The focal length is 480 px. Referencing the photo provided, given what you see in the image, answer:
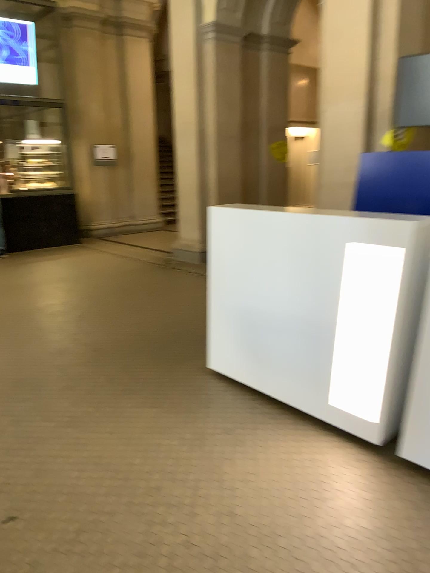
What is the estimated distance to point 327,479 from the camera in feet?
7.18

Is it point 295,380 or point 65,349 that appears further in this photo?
point 65,349

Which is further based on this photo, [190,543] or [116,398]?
[116,398]

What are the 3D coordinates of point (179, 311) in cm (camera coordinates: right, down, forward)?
(-36, 26, 470)

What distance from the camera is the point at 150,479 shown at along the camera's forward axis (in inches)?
87.4

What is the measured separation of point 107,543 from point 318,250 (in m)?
1.59

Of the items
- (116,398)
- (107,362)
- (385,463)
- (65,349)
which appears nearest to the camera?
(385,463)

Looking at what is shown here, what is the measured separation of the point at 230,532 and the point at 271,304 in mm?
1234

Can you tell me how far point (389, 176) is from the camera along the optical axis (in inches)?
146

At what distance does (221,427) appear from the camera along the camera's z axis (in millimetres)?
2631

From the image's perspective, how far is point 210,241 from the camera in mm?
2975

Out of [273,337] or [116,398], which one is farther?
[116,398]

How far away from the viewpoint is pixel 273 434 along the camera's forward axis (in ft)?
8.39

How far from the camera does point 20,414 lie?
9.25ft

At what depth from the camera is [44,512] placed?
202cm

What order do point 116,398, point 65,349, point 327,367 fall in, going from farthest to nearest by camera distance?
point 65,349
point 116,398
point 327,367

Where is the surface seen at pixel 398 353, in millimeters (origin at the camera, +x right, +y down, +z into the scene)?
(851, 321, 2223)

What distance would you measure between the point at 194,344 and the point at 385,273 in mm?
2004

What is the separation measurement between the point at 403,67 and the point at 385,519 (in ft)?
11.0

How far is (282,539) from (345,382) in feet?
2.92

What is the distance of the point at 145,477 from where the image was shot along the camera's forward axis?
2234 mm

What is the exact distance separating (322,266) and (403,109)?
7.08 ft

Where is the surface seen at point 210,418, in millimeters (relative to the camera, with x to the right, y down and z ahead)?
(-31, 765, 2727)
